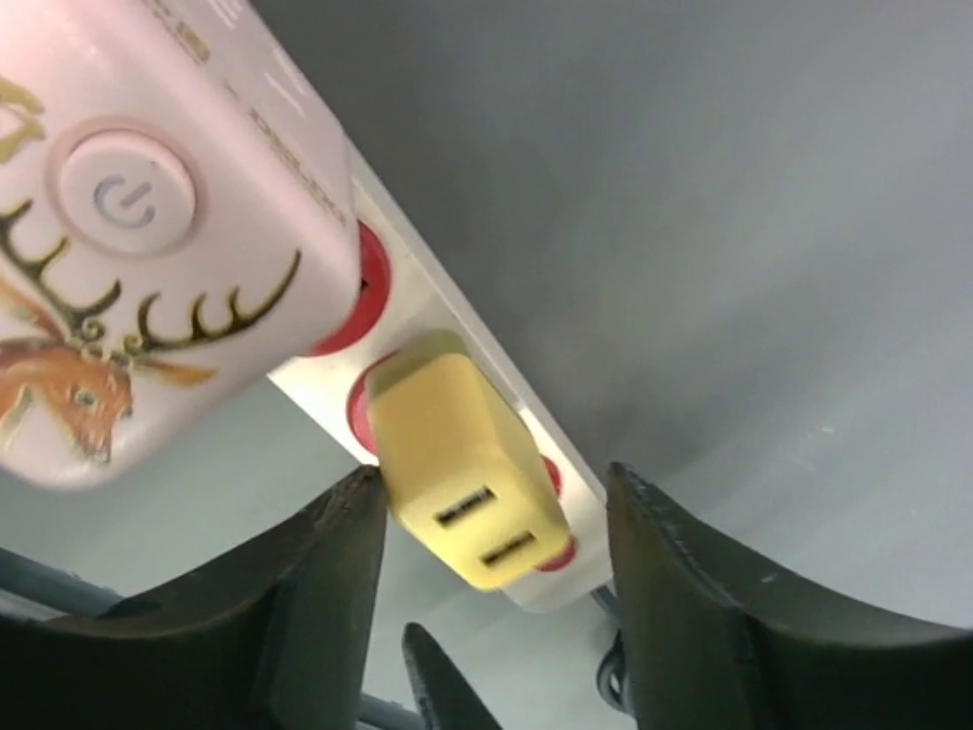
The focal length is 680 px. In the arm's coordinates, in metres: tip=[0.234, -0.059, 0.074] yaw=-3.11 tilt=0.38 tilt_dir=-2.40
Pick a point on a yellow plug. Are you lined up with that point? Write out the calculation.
Yellow plug: pixel (456, 470)
Where the gripper would land: (494, 479)
Error right in the picture: about -0.011 m
Error up in the picture: about 0.015 m
Picture right, in the arm's axes = (cos(yaw), sin(yaw)) = (cos(-3.11), sin(-3.11)) = (-1.000, -0.032)
Picture up, in the arm's axes = (-sin(yaw), cos(yaw)) = (0.032, -1.000)
Move = error right * picture right + error up * picture up = -0.011 * (-1.000, -0.032) + 0.015 * (0.032, -1.000) = (0.011, -0.015) m
Goal = tip + move = (0.234, -0.059) + (0.011, -0.015) = (0.245, -0.074) m
Distance to move = sqrt(0.011^2 + (-0.015)^2) = 0.019 m
Lined up (within 0.02 m)? 0.019 < 0.02, so yes
